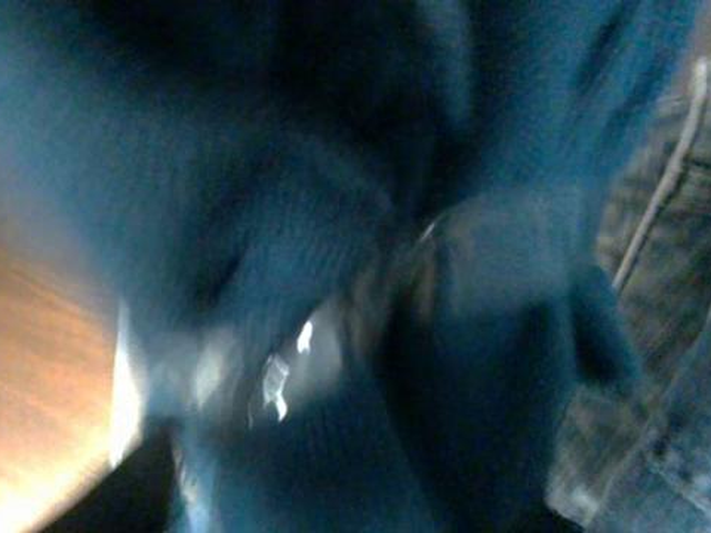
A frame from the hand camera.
Should the end effector go left or right so it's aligned with the garment @ column 662, row 459?
Right.
Find the distance between the garment @ column 662, row 459 and the camera.
11.8 centimetres.
